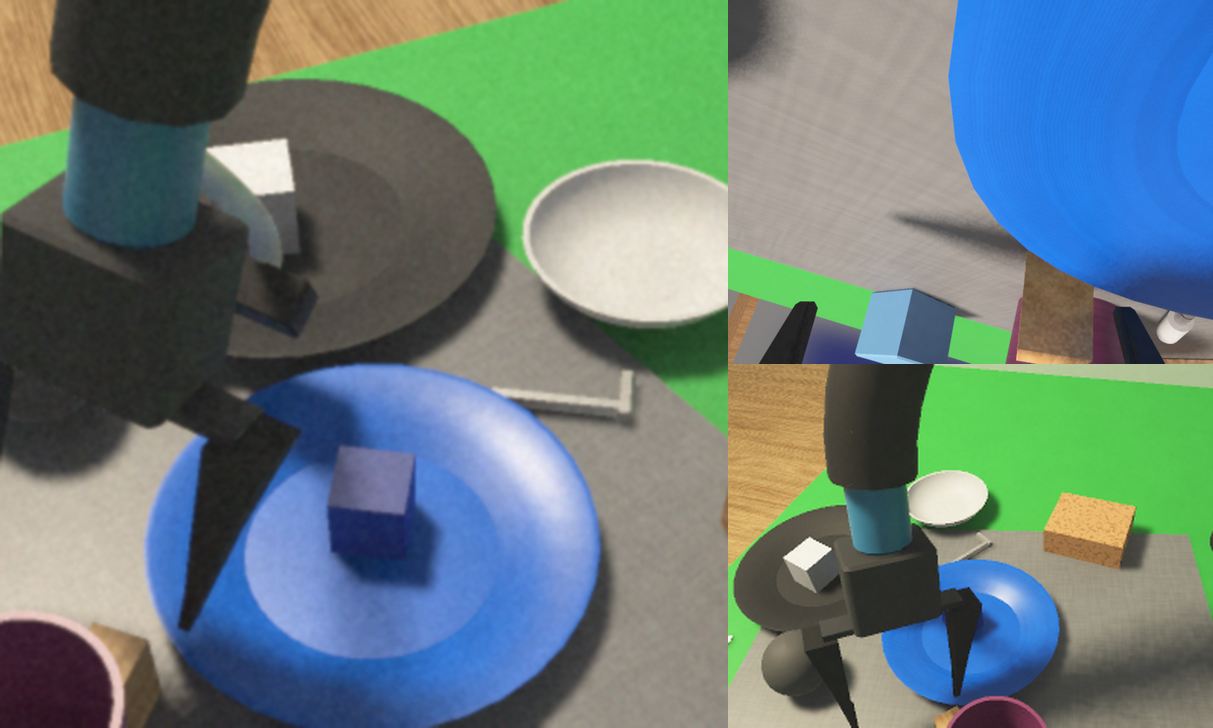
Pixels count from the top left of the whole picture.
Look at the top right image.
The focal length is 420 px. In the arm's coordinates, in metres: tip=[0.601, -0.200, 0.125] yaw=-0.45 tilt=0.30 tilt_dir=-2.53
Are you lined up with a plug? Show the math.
Plug: pixel (1174, 327)
Spot straight below the gripper: (980, 214)
Gap right in the picture ≈ 0.093 m
Gap up in the picture ≈ -0.066 m
Picture right, in the arm's axes = (cos(yaw), sin(yaw)) = (cos(-0.45), sin(-0.45)) = (0.900, -0.435)
Picture up, in the arm's axes = (-sin(yaw), cos(yaw)) = (0.435, 0.900)
Move = gap right · picture right + gap up · picture up = 0.093 · (0.900, -0.435) + (-0.066) · (0.435, 0.900) = (0.055, -0.100) m
Target = tip + move = (0.601, -0.200) + (0.055, -0.100) = (0.656, -0.300) m
Length of the move = √(0.055² + (-0.100)²) = 0.114 m
Lined up (within 0.02 m)? 0.114 ≥ 0.02, so no
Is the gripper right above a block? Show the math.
Block: pixel (1055, 316)
Spot straight below the gripper: (980, 214)
Gap right in the picture ≈ 0.030 m
Gap up in the picture ≈ -0.019 m
Picture right, in the arm's axes = (cos(yaw), sin(yaw)) = (cos(-0.45), sin(-0.45)) = (0.900, -0.435)
Picture up, in the arm's axes = (-sin(yaw), cos(yaw)) = (0.435, 0.900)
Move = gap right · picture right + gap up · picture up = 0.030 · (0.900, -0.435) + (-0.019) · (0.435, 0.900) = (0.019, -0.030) m
Target = tip + move = (0.601, -0.200) + (0.019, -0.030) = (0.620, -0.230) m
Length of the move = √(0.019² + (-0.030)²) = 0.036 m
Lined up (within 0.02 m)? 0.036 ≥ 0.02, so no
